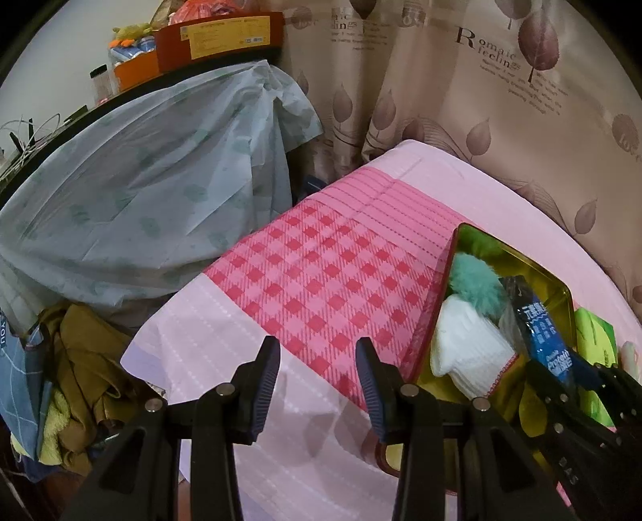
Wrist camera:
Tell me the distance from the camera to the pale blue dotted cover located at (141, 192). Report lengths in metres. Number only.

0.464

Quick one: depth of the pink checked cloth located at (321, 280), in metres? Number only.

0.231

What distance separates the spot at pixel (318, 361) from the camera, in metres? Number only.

0.187

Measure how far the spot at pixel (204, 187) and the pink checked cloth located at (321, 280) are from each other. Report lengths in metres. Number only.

0.514

